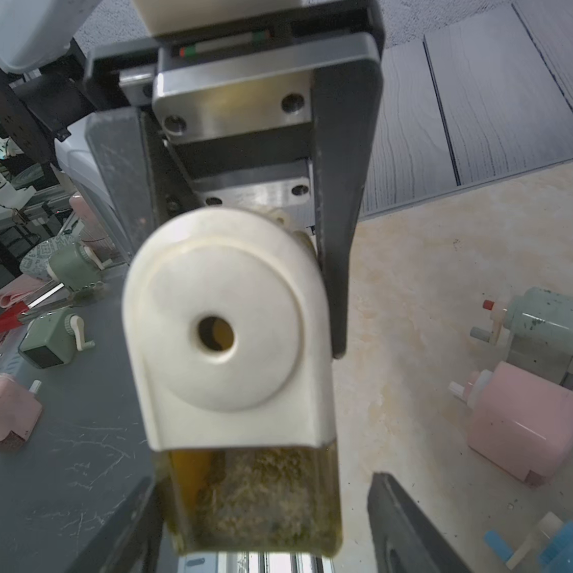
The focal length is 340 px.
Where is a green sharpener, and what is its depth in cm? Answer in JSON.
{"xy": [53, 340], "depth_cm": 52.5}
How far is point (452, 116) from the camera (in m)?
0.58
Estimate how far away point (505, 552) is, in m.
0.27
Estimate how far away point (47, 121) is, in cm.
32.4
